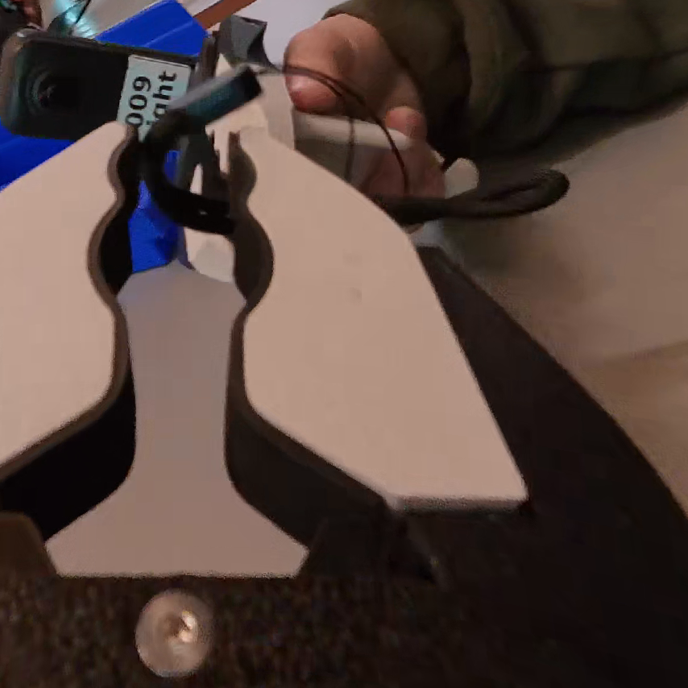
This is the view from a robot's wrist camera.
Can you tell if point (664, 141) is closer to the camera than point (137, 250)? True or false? true
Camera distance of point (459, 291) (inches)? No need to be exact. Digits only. 4
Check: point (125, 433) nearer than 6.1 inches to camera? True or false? true
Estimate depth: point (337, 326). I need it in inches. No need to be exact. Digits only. 3
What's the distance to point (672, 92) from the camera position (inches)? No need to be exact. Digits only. 12
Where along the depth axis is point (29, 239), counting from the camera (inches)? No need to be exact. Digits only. 3
